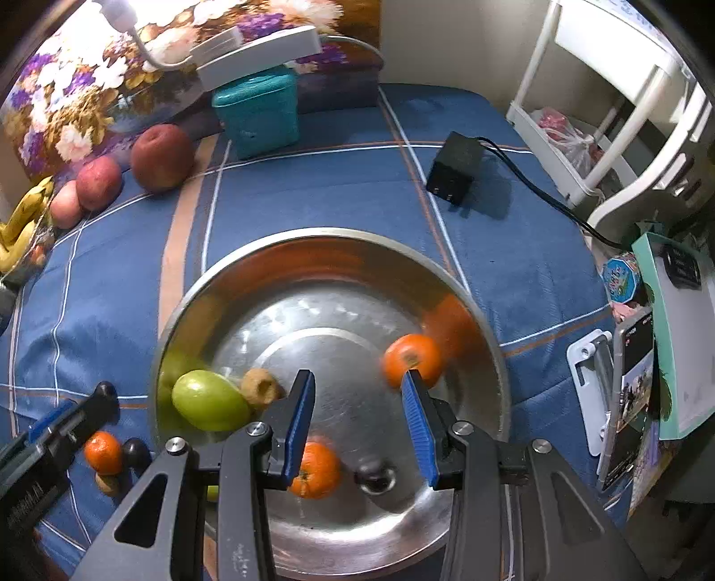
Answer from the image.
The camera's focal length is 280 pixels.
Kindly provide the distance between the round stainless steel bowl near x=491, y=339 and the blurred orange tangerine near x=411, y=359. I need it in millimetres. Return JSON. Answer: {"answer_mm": 54}
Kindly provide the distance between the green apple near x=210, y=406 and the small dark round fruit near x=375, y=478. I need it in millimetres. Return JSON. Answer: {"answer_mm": 107}
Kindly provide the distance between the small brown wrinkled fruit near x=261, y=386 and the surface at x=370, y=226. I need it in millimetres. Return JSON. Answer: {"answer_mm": 148}
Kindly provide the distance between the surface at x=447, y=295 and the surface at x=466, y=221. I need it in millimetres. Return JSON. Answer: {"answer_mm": 96}
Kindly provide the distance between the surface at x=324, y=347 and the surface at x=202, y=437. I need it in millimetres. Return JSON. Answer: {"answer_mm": 112}
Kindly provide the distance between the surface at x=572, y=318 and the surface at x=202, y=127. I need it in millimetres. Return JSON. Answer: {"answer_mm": 470}
